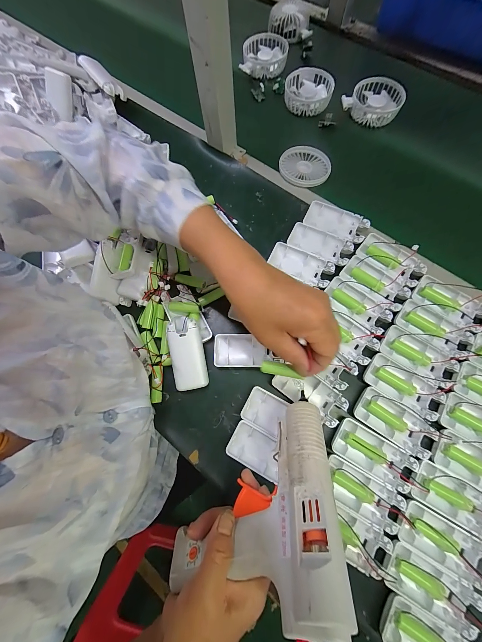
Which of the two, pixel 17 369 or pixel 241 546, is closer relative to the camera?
pixel 17 369

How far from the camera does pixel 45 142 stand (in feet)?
0.650

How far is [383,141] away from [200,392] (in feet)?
1.882

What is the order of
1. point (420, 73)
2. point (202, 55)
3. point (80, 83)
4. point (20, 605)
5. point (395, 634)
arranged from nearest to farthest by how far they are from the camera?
1. point (20, 605)
2. point (395, 634)
3. point (202, 55)
4. point (80, 83)
5. point (420, 73)

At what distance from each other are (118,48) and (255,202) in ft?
2.628

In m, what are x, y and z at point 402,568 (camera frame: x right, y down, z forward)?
(0.175, 0.268, 0.260)

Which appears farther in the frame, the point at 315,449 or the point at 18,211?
the point at 315,449

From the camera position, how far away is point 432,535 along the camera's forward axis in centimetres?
26.8

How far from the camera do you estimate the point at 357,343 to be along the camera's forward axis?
0.336m

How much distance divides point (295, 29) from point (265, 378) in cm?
75.6

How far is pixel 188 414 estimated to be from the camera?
0.327m

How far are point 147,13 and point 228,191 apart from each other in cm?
53.8

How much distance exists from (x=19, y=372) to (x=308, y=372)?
241mm

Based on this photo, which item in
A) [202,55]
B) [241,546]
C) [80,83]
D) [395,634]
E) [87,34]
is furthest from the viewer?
[87,34]

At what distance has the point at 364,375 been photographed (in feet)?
1.049

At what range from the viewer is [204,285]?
1.147ft

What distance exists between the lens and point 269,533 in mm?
206

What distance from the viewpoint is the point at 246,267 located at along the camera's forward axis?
0.215m

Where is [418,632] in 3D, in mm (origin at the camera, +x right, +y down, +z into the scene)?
(181, 318, 244)

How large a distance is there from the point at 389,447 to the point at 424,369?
0.112 metres

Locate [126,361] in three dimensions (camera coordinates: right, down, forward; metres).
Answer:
(-0.128, 0.046, 0.270)

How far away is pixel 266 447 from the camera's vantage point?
12.24 inches
